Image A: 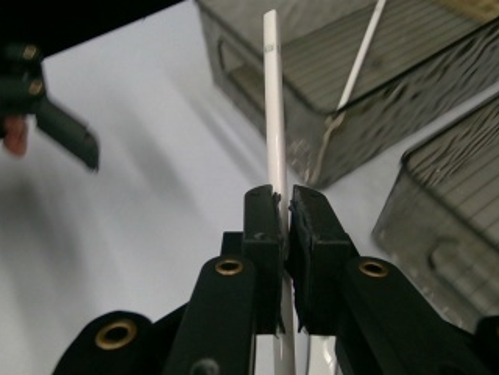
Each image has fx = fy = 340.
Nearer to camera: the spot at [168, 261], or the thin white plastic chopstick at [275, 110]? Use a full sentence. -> Weighing the spot at [168, 261] against the thin white plastic chopstick at [275, 110] for camera distance, the nearer is the thin white plastic chopstick at [275, 110].
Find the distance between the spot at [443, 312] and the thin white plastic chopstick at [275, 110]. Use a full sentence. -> The distance of the spot at [443, 312] from the thin white plastic chopstick at [275, 110] is about 14.8 cm.
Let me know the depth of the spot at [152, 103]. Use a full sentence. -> Along the camera's viewing axis, the spot at [152, 103] is 30.1 cm out.
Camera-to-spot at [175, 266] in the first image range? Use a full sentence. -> The scene depth at the spot at [175, 266] in the first image is 21.6 cm.
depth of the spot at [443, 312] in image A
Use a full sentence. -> The depth of the spot at [443, 312] in image A is 18.2 cm.
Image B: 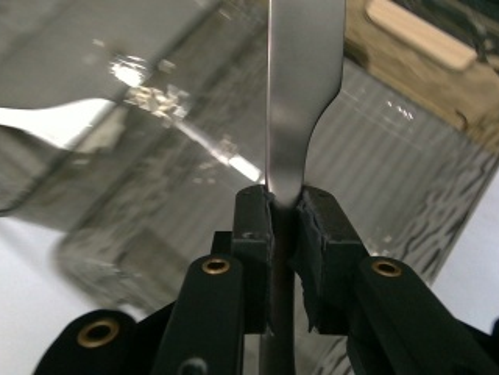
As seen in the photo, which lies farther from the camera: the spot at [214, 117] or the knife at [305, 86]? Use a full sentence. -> Of the spot at [214, 117] and the knife at [305, 86], the one with the larger depth is the spot at [214, 117].
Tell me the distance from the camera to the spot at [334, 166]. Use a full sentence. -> The distance between the camera and the spot at [334, 166] comes out to 25.4 cm.
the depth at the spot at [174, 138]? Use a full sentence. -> The range from the camera to the spot at [174, 138] is 19.6 cm.
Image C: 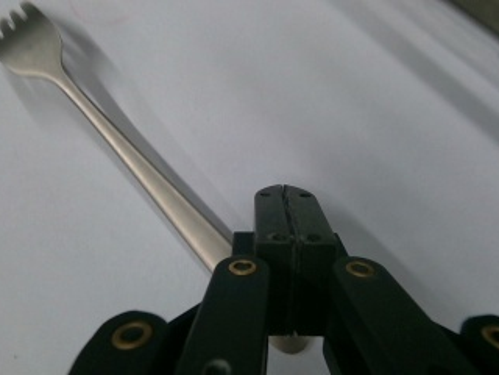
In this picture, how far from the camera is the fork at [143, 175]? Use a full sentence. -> The picture puts the fork at [143, 175] at a depth of 12.9 cm.
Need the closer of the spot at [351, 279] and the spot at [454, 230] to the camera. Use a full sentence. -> Weighing the spot at [351, 279] against the spot at [454, 230] for camera distance, the nearer is the spot at [351, 279].
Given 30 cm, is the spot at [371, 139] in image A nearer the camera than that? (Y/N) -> Y
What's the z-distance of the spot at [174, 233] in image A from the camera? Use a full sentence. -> Looking through the camera, the spot at [174, 233] in image A is about 22.9 cm away.
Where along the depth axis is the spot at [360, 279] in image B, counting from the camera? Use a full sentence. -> The z-distance from the camera to the spot at [360, 279] in image B is 6.8 cm.
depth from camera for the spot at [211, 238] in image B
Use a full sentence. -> The spot at [211, 238] in image B is at a depth of 23.7 cm.
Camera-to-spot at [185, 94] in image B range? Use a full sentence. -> The distance between the lens and the spot at [185, 94] in image B is 21.3 cm.
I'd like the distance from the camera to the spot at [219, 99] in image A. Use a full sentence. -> The spot at [219, 99] in image A has a depth from the camera of 29.7 cm.
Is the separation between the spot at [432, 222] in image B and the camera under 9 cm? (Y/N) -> N
